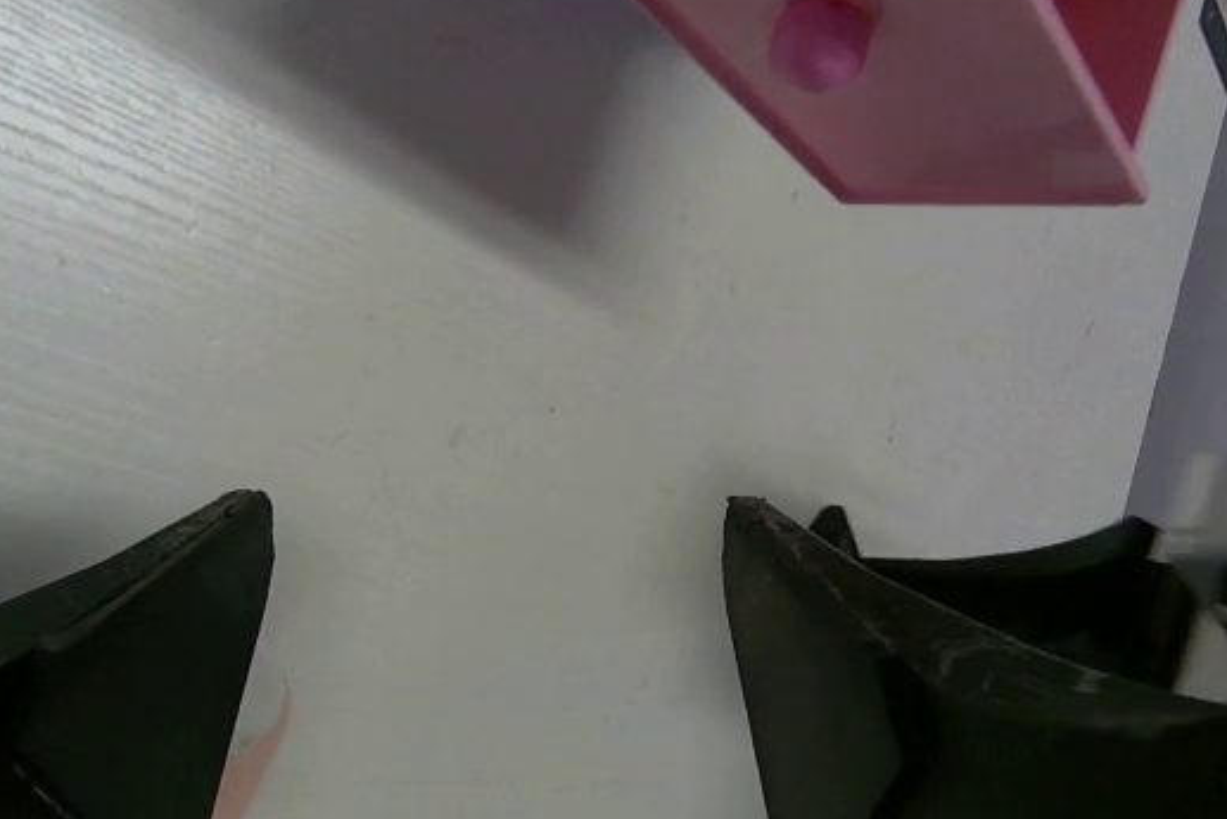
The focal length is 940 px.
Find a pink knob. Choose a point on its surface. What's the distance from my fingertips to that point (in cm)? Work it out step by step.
Where the fingertips would meet: at (492, 515), depth ≈ 14.9 cm
Pink knob: at (819, 43), depth ≈ 17.9 cm
Forward = object depth − fingertip depth = 17.9 − 14.9 = 3.0 cm
Right of the fingertips ≈ 6.2 cm
Down from the fingertips ≈ -8.8 cm
Straight-line distance = √(forward² + right² + down²) = √(3.0² + 6.2² + (-8.8)²) = 11.2 cm
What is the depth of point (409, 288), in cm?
27.1
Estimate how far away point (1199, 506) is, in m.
0.27
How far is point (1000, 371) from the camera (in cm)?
53.8
